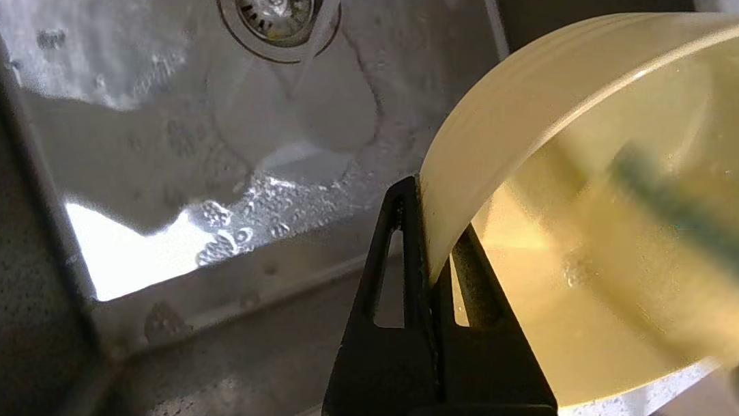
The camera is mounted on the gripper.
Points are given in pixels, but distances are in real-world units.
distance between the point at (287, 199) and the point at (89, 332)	20.2 cm.
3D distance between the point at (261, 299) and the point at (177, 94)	20.5 cm.
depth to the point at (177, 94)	41.2 cm.
